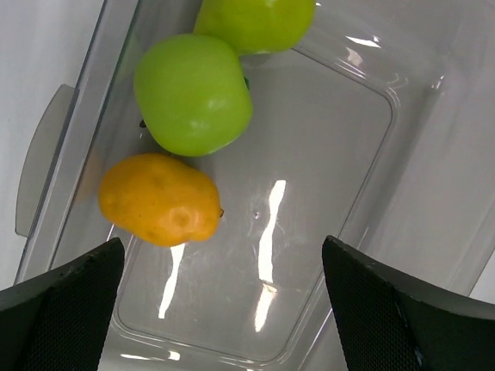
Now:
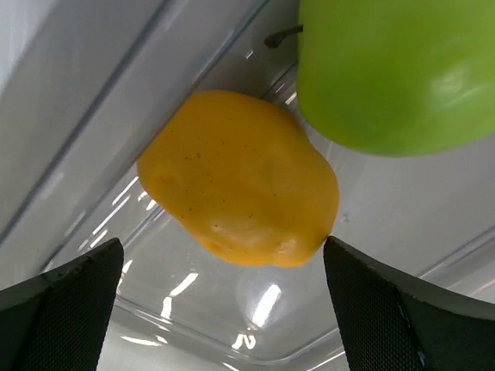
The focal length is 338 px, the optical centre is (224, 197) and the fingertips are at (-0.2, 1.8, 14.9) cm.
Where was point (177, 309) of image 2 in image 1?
[168, 326]
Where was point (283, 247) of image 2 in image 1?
[189, 221]
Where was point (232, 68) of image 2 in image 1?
[135, 145]
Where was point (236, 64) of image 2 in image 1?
[136, 142]
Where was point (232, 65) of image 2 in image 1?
[134, 144]
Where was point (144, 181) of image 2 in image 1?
[101, 208]
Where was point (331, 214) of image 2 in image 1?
[209, 194]
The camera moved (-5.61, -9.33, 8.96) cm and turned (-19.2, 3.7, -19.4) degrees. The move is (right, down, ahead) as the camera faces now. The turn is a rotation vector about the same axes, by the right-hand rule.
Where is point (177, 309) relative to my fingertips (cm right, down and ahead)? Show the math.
Same point in image 1: (168, 326)
Lens distortion: small
With the camera's turn undone = (168, 326) rotated by (19.2, -3.7, 19.4) degrees = (130, 182)
Shift in y = 182 - 309 = -127 px
Pixels from centre = 182 - 197 = -15 px
Depth = (focal length * move down - pixels from centre * move ahead) / shift = (338 * (-9.33) - (-15) * 8.96) / (-127) = (-3153.54 - (-134.4)) / (-127) = -3019.14 / (-127) = 23.8 cm
Right of the camera = (x - centre x) * depth / focal length = (177 - 224) * 23.8 / 338 = -3.3 cm
Down from the camera = (y - centre y) * depth / focal length = (309 - 197) * 23.8 / 338 = 7.9 cm
From the fingertips = (right, down, depth) - fingertips = (-3.3, 7.9, 23.8) - (-0.2, 1.8, 14.9) = (-3.1, 6.1, 8.9) cm
Between the fingers? no
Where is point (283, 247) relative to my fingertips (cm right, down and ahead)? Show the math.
Same point in image 1: (189, 221)
Lens distortion: small
With the camera's turn undone = (189, 221) rotated by (19.2, -3.7, 19.4) degrees = (179, 90)
Shift in y = 90 - 247 = -157 px
Pixels from centre = 90 - 197 = -107 px
Depth = (focal length * move down - pixels from centre * move ahead) / shift = (338 * (-9.33) - (-107) * 8.96) / (-157) = (-3153.54 - (-958.72)) / (-157) = -2194.82 / (-157) = 14.0 cm
Right of the camera = (x - centre x) * depth / focal length = (283 - 224) * 14.0 / 338 = 2.4 cm
Down from the camera = (y - centre y) * depth / focal length = (247 - 197) * 14.0 / 338 = 2.1 cm
From the fingertips = (right, down, depth) - fingertips = (2.4, 2.1, 14.0) - (-0.2, 1.8, 14.9) = (2.6, 0.3, -0.9) cm
Between the fingers? maybe
